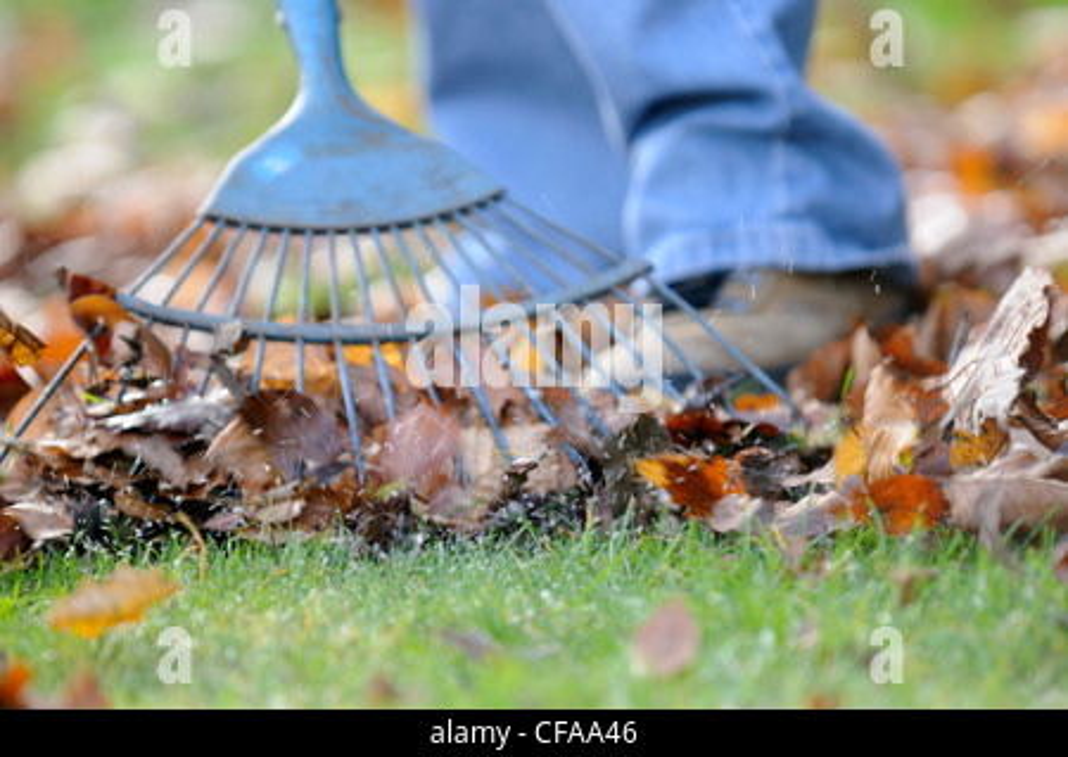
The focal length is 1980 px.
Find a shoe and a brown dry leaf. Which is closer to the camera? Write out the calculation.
Shoe: at (774, 316), depth ≈ 148.4 cm
Brown dry leaf: at (1002, 354), depth ≈ 121.5 cm
Comparison: 121.5 < 148.4
Closer: brown dry leaf
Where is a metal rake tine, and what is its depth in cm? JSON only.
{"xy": [677, 304], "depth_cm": 137.2}
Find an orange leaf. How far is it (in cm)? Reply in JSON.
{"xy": [110, 601], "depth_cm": 103.2}
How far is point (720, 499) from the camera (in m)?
1.170
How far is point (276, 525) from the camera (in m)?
1.189
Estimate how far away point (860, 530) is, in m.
1.111
